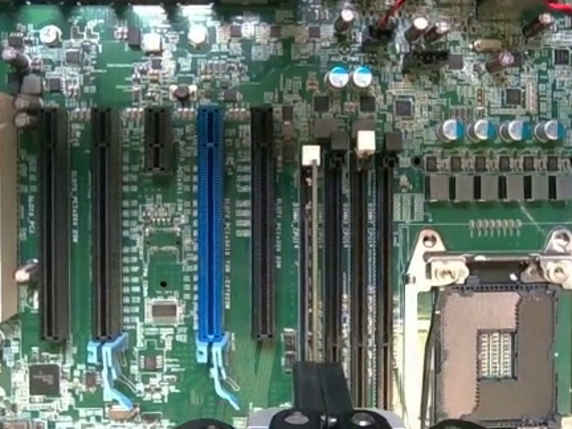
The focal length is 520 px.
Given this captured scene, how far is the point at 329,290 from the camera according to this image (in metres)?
0.21

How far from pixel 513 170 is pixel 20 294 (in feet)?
0.68

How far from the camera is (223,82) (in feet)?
0.68

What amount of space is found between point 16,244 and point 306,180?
117mm

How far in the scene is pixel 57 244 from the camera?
0.664ft

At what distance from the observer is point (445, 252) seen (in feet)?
0.70

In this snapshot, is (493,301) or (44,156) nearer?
(44,156)

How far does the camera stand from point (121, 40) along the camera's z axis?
0.668 feet

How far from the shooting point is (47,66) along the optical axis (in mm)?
202

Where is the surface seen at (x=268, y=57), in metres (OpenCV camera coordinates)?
(-0.007, -0.064, 0.208)

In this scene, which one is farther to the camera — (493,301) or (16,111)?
(493,301)

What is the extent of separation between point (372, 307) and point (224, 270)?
6.2cm

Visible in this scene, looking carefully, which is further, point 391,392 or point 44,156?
point 391,392

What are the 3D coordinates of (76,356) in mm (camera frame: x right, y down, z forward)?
(-84, 57, 209)

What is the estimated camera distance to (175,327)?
0.21 metres

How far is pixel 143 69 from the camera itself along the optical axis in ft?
0.67

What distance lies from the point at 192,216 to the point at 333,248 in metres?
0.06

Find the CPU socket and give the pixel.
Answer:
(498, 342)
